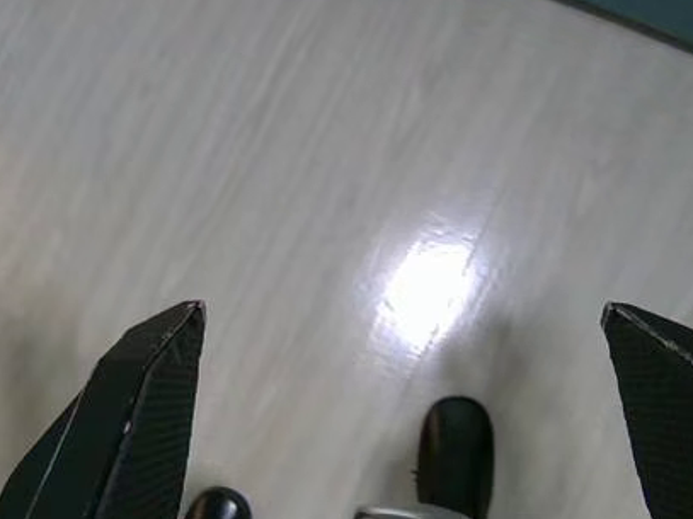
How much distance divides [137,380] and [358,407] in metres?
0.58

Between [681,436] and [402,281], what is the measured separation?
570 mm

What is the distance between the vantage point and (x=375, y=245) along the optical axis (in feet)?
2.17

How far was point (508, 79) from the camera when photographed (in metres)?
0.66

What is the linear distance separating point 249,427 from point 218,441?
33 mm

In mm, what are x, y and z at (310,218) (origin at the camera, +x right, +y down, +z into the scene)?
(-35, -40, 672)

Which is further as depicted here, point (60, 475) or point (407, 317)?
point (407, 317)

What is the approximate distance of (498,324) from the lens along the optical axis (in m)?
0.64

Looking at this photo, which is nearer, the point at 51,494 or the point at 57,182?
the point at 51,494

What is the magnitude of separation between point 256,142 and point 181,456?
62.1cm

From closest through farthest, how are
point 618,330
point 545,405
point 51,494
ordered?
point 51,494, point 618,330, point 545,405

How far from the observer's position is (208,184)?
2.284 feet

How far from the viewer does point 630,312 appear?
0.11 m

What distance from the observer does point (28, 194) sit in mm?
727

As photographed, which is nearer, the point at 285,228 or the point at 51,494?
the point at 51,494

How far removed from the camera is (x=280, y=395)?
0.66 meters

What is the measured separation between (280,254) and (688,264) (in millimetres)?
379

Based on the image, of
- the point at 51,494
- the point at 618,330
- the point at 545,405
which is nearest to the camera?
the point at 51,494

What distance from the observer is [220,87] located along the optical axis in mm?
708

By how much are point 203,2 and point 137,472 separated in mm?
710

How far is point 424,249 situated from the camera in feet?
2.16

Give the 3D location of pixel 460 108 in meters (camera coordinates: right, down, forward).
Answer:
(0.111, -0.148, 0.668)

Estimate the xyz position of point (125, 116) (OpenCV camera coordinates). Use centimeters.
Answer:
(-23.2, -15.0, 72.1)
